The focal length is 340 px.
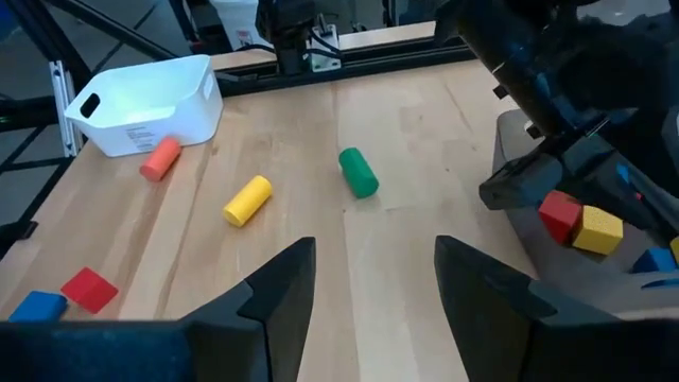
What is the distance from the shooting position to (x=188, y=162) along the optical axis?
49.9cm

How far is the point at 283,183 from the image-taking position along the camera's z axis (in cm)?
44.7

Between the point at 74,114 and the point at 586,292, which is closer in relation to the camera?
the point at 586,292

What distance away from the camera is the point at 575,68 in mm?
220

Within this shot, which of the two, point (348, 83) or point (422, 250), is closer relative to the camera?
point (422, 250)

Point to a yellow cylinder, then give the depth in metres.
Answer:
[247,200], 0.397 metres

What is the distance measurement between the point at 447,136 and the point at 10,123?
773 mm

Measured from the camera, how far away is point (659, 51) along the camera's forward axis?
0.178 m

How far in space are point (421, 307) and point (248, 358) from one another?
0.284 meters

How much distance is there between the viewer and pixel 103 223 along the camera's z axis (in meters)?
0.434

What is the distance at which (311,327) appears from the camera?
1.020 ft

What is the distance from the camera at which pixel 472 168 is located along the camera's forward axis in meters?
0.425

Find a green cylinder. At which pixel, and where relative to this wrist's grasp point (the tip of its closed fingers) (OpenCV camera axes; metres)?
(357, 173), offset (0.008, -0.042, 0.292)

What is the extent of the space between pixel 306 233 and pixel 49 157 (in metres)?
0.507

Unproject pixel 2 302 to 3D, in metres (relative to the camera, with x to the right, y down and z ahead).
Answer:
(-0.365, 0.118, 0.367)

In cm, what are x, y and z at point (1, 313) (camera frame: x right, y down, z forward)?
(-35.6, 12.6, 35.8)

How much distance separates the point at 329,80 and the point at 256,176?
281 millimetres

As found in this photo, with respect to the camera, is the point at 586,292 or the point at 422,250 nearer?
the point at 586,292

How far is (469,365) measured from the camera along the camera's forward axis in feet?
0.269
